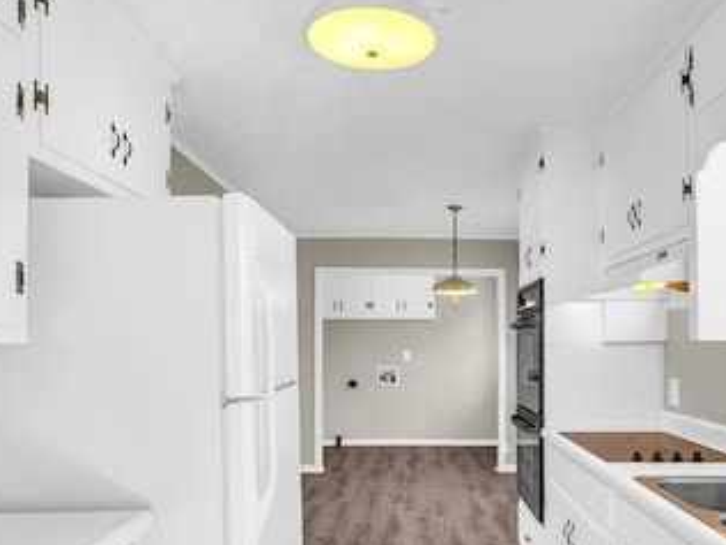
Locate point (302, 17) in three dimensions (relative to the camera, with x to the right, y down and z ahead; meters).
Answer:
(-0.19, -0.85, 2.28)

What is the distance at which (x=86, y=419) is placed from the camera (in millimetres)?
1747

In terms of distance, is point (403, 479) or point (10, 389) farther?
point (403, 479)

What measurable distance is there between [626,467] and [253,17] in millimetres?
1981

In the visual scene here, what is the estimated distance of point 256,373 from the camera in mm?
1848

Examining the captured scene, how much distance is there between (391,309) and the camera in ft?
24.4

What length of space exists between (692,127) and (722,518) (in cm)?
125

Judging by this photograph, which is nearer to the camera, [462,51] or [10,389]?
[10,389]

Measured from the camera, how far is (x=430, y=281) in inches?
294

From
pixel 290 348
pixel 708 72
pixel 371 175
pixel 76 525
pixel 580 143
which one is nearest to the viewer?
pixel 76 525

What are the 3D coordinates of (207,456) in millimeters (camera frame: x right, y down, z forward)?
(-402, 492, 1711)

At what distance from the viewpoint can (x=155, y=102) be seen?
2.63 metres

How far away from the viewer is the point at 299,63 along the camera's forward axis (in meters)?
2.66

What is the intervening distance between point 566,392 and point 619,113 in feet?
4.45

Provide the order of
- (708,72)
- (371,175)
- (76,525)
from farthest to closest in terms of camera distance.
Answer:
1. (371,175)
2. (708,72)
3. (76,525)

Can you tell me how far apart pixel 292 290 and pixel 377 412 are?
211 inches

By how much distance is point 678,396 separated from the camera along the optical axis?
287 cm

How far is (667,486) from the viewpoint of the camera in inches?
72.3

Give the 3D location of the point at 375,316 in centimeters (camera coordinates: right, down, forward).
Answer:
(18, 53, 749)

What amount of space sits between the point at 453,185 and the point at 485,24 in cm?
240

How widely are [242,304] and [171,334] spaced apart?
20 centimetres

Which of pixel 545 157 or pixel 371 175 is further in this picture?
pixel 371 175

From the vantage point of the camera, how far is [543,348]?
127 inches
